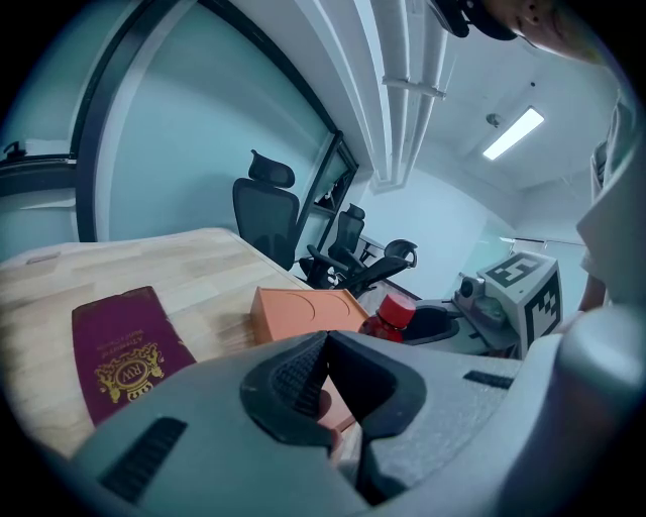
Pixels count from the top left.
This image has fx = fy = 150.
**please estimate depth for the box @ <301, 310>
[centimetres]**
29.1 centimetres.

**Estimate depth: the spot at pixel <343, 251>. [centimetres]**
176.7 centimetres.

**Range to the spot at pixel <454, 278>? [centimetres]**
260.5 centimetres.

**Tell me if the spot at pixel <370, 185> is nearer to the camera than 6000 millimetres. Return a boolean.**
True

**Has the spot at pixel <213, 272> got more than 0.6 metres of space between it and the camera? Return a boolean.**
False

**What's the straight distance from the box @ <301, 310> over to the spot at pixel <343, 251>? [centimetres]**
151.0 centimetres.

